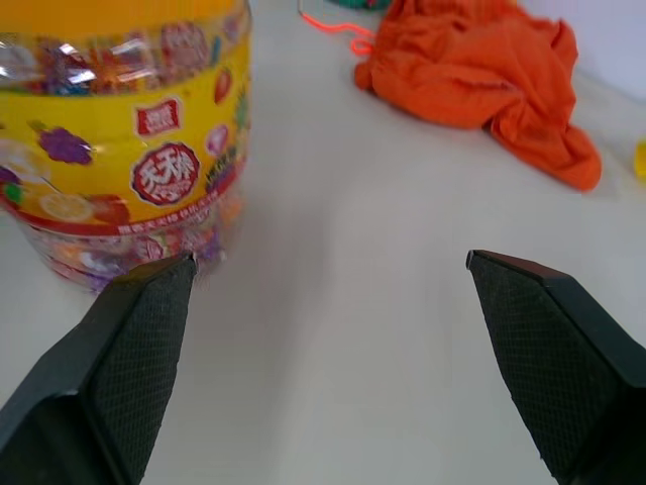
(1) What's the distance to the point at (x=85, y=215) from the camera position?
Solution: around 0.182 m
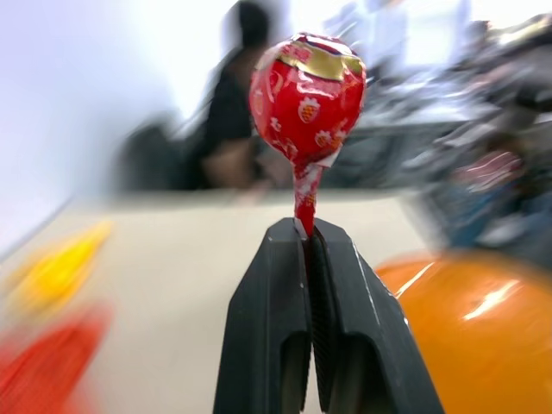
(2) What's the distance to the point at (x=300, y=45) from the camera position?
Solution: around 0.083 m
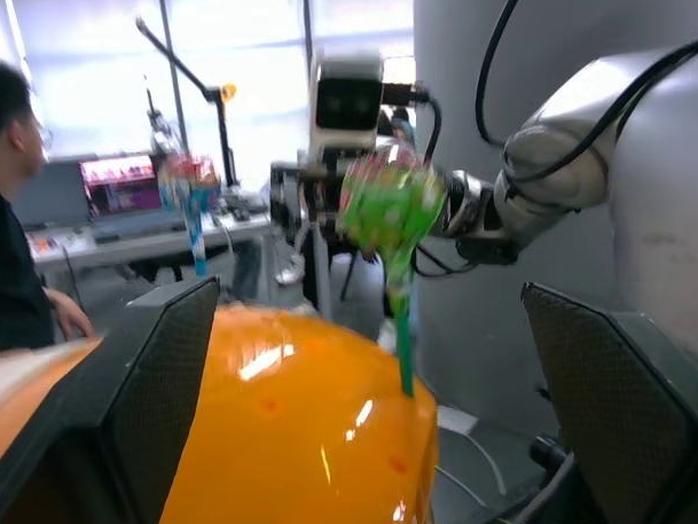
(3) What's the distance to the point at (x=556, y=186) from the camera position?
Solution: around 0.340 m
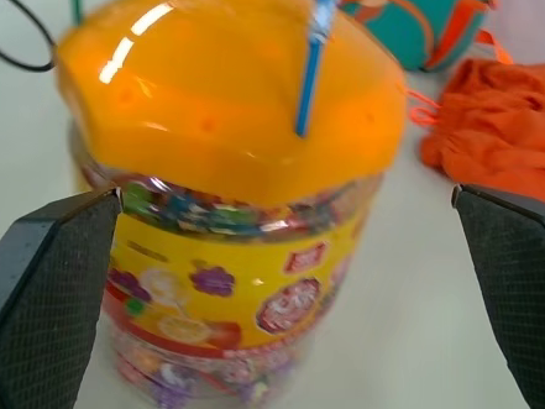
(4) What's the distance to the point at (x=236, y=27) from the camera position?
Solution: around 0.173 m
